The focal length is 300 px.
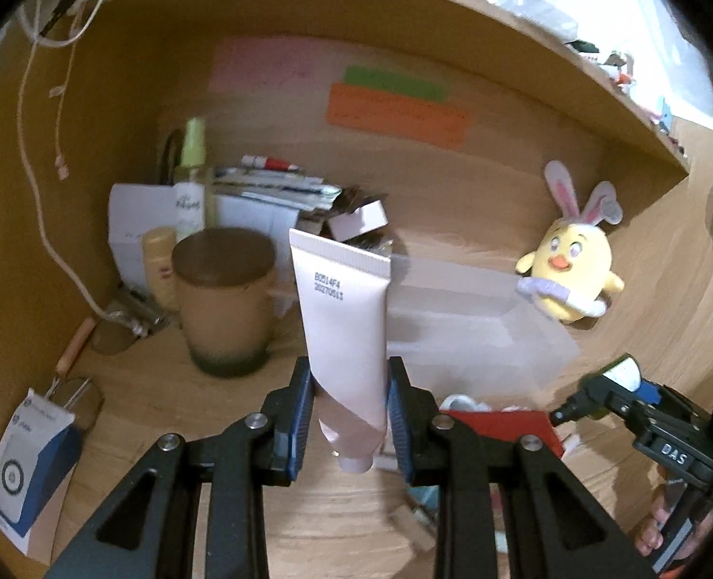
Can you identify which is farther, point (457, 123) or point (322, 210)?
point (457, 123)

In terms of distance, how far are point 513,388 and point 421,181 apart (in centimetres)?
31.9

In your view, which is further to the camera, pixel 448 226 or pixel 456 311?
pixel 448 226

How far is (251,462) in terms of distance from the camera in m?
0.061

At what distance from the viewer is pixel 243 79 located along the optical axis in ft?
1.020

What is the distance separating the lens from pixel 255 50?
0.288 meters

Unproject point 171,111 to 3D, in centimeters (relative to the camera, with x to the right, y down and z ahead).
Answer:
(-27.1, -26.4, 31.2)

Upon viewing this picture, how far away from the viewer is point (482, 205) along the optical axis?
0.452 meters

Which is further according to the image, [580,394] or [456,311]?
[456,311]

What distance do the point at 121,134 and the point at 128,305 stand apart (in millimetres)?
215

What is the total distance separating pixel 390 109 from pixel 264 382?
15.03 inches

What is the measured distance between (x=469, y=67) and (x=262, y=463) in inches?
18.64

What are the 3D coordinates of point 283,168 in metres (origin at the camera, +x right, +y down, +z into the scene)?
(-0.100, -0.166, 0.373)

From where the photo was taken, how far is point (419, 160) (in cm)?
40.6

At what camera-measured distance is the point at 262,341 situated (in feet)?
0.815

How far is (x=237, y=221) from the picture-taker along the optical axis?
0.269m

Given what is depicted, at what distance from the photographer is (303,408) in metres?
0.086

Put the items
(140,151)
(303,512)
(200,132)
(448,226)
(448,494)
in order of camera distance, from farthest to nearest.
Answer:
(448,226) → (140,151) → (200,132) → (303,512) → (448,494)

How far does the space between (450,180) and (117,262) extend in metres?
0.488

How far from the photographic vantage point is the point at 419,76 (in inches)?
13.10

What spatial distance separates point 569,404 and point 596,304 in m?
0.306

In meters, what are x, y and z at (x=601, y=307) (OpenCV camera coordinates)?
(0.402, 0.028, 0.358)

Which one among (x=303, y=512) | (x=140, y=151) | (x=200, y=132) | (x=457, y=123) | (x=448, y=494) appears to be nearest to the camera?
(x=448, y=494)
